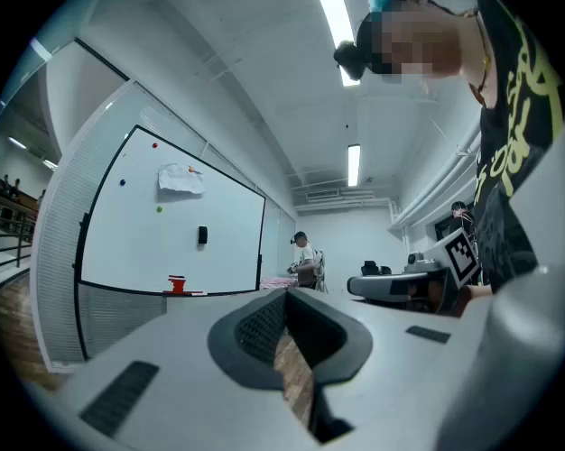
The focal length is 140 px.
Tell me the distance from the camera to the spot at pixel (327, 181).
A: 6.4 m B: 3.9 m
-> B: 3.9 m
Is the spot at pixel (339, 186) nearer to the point the photo was taken from than the spot at pixel (248, 126)?
A: Yes B: No
-> B: No
Give the depth of the spot at pixel (278, 198) relative to the camera.
A: 1.7 m B: 3.4 m C: 2.4 m
-> B: 3.4 m
The spot at pixel (284, 118): less than 1.2 m from camera?
A: Yes B: No
-> B: No
Given the spot at pixel (254, 116) and the spot at pixel (389, 155), return the one closer to the camera.
A: the spot at pixel (389, 155) B: the spot at pixel (254, 116)
-> B: the spot at pixel (254, 116)
